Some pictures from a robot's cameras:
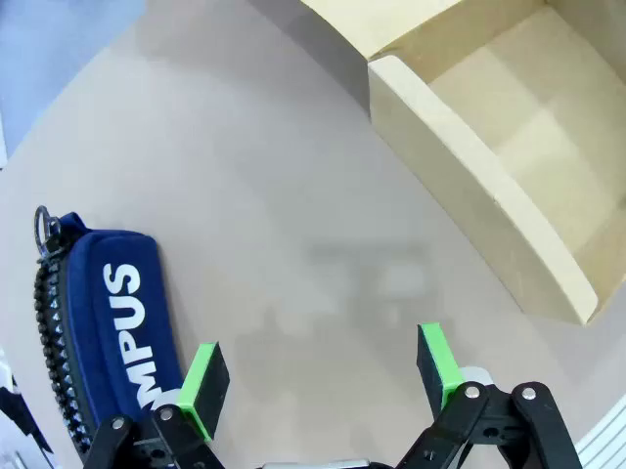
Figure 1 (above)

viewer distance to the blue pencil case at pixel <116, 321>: 20.9 cm
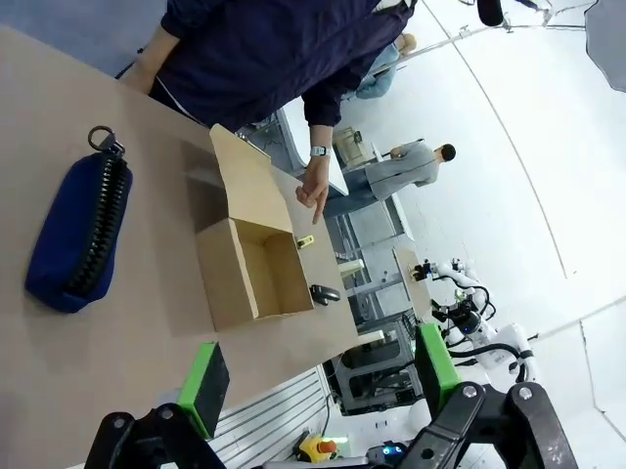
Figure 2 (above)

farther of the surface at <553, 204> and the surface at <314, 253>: The surface at <553, 204>
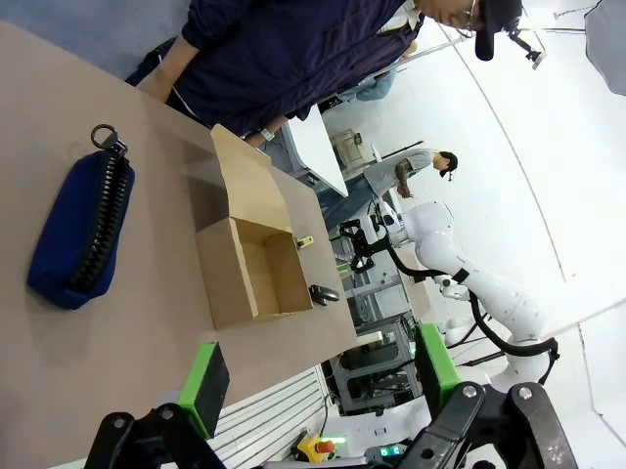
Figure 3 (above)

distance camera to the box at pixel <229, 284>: 59.0 cm
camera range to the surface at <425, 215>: 89.5 cm
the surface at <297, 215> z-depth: 111.0 cm
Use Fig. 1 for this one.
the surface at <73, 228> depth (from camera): 21.1 cm
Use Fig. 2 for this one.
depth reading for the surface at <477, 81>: 381.7 cm
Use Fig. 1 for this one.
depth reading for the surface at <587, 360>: 21.2 cm
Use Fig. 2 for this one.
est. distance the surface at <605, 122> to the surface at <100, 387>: 490.8 cm
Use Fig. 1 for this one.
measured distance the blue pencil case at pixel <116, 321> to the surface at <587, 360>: 35.4 cm
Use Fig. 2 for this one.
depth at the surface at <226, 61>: 67.3 cm
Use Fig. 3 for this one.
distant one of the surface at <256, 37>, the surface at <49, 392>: The surface at <256, 37>
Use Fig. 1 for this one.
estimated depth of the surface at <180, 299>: 26.8 cm
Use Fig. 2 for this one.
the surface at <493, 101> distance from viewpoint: 371.5 cm
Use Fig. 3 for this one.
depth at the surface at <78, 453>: 28.2 cm
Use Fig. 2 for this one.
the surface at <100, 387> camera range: 35.1 cm
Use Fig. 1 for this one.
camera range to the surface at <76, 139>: 30.7 cm
